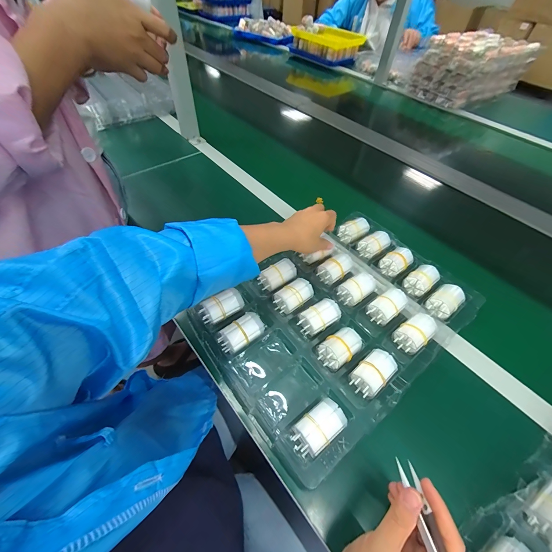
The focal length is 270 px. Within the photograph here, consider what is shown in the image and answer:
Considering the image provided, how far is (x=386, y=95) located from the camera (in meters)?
1.09

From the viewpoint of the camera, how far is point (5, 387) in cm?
14.5

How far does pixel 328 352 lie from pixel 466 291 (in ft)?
0.89

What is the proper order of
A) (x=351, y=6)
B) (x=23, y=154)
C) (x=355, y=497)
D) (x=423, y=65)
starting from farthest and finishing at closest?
(x=351, y=6) → (x=423, y=65) → (x=355, y=497) → (x=23, y=154)

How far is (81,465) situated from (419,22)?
6.248 ft

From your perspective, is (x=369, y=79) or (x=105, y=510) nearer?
(x=105, y=510)

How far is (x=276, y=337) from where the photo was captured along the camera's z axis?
1.290 ft

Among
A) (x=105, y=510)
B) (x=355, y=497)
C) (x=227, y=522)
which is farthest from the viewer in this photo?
(x=355, y=497)

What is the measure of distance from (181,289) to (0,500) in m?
0.16

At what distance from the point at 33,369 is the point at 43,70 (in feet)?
0.87

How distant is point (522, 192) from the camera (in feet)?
3.92

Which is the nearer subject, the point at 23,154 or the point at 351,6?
the point at 23,154

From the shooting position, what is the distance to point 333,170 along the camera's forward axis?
1341 mm

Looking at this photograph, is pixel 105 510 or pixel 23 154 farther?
pixel 23 154

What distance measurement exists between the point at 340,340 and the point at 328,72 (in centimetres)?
131.6

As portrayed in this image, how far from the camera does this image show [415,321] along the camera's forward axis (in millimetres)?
393

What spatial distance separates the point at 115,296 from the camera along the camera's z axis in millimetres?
205

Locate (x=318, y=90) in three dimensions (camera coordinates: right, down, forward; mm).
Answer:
(205, -888, 1277)

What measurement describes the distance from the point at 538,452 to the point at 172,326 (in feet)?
1.98

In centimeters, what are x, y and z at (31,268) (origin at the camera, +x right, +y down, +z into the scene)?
(-15.5, -0.5, 16.8)

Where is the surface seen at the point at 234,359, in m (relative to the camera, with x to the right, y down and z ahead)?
(-0.057, 0.114, 0.362)

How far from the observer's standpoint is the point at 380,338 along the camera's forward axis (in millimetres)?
392

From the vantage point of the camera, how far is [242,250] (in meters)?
0.28
